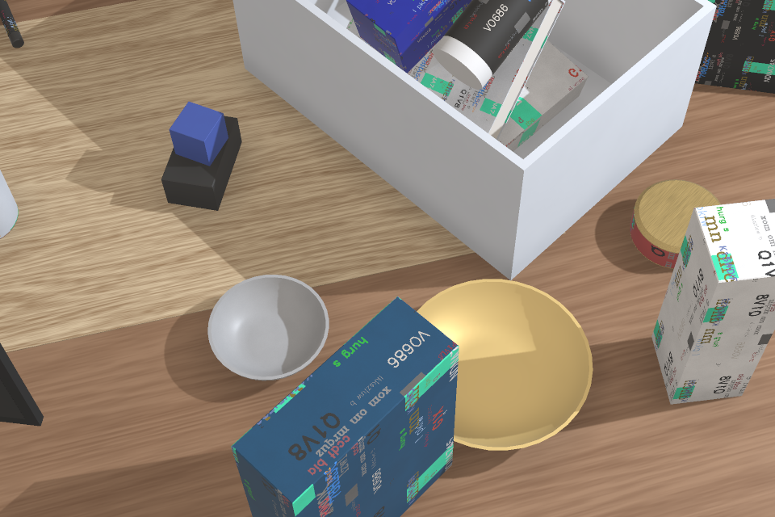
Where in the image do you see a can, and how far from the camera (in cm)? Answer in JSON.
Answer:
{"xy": [666, 218], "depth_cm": 113.1}

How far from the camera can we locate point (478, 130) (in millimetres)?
1019

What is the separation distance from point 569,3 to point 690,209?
254 mm

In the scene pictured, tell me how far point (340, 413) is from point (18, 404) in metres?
0.238

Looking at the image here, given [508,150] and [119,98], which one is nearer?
[508,150]

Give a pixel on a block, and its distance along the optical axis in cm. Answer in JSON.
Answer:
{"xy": [198, 133], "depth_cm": 114.1}

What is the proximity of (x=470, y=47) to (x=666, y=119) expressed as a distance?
0.233 meters

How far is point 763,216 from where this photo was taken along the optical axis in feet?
3.039

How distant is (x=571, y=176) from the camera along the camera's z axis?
3.564 ft

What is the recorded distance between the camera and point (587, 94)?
1.256 meters

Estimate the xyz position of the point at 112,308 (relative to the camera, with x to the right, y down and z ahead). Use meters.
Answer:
(-0.256, 0.047, 1.129)

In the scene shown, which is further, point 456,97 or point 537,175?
point 456,97

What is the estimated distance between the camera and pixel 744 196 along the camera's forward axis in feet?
3.890

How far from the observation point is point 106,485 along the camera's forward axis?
1.034 m

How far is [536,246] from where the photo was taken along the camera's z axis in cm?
113.2

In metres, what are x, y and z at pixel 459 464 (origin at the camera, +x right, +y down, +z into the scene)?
(0.062, 0.176, 1.038)

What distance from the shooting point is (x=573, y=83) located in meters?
1.216

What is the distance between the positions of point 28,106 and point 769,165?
76.1 centimetres

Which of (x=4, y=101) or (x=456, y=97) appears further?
(x=4, y=101)
